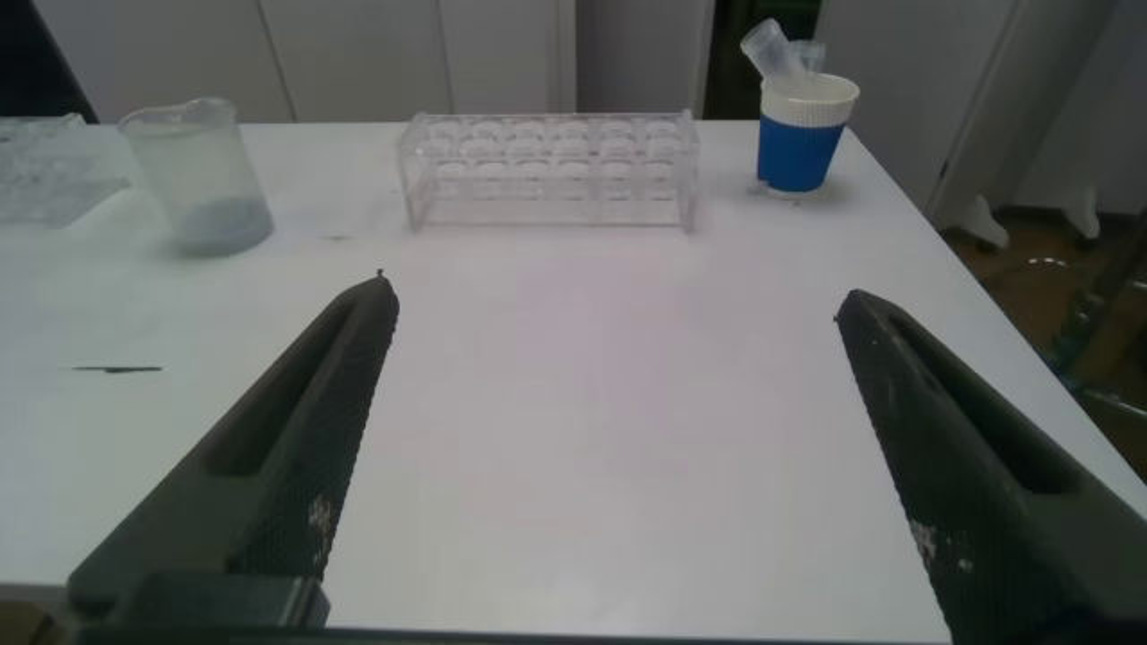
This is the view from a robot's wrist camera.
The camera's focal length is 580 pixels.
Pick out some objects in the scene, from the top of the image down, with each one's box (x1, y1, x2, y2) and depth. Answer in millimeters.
- clear plastic tube: [740, 18, 812, 95]; 462 mm
- blue and white paper cup: [756, 73, 860, 199]; 482 mm
- clear plastic beaker: [118, 99, 274, 254]; 423 mm

